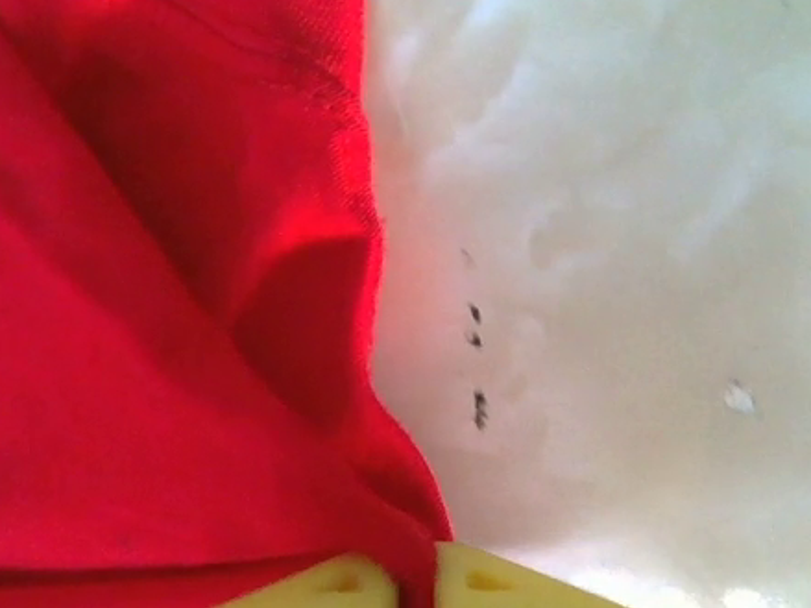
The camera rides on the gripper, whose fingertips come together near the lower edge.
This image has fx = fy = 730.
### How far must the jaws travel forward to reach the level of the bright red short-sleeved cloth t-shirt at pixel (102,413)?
Roughly 4.0 centimeters

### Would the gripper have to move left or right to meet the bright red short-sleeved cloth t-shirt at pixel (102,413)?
Left

